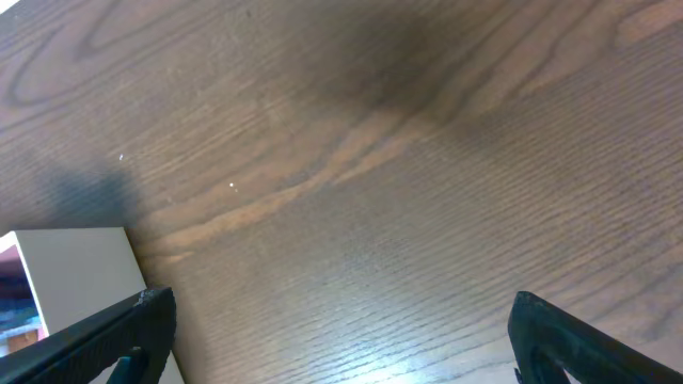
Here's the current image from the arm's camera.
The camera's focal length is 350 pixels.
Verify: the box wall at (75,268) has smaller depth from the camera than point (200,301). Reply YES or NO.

YES.

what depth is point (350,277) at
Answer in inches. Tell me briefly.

10.6 in, roughly.

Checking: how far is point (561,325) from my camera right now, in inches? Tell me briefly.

About 2.9 in.

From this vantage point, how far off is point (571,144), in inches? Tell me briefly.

The depth is 9.4 in.

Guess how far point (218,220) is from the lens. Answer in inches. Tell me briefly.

It's 11.8 in away.

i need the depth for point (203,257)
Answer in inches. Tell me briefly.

The camera is 11.9 in from point (203,257).

